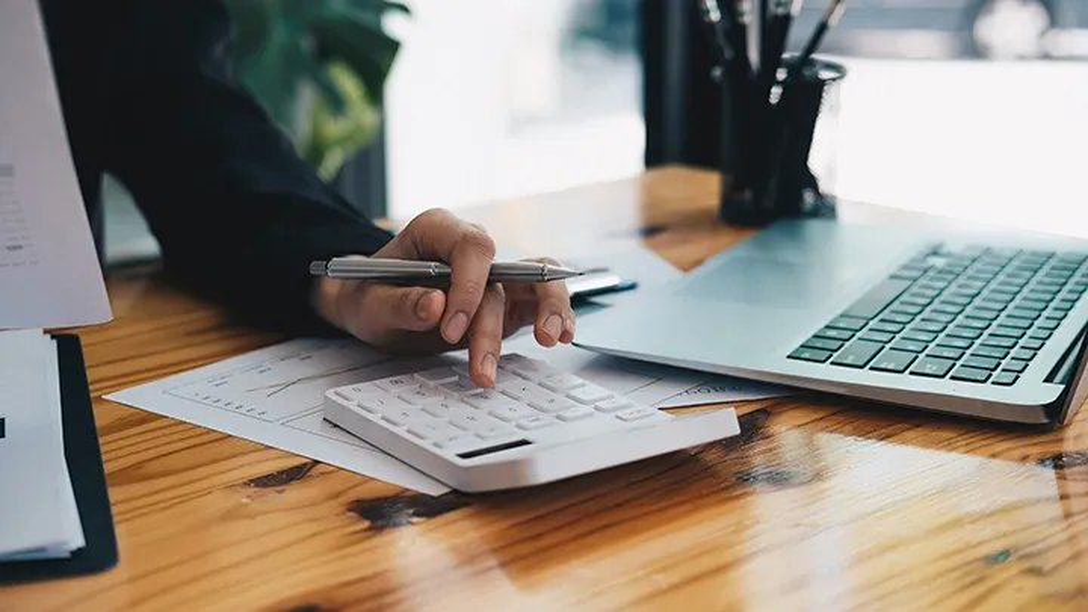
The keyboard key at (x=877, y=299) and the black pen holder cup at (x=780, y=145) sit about 257 millimeters from each other.
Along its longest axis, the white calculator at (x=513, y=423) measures 165 millimeters.
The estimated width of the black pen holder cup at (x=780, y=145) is 74 millimeters.
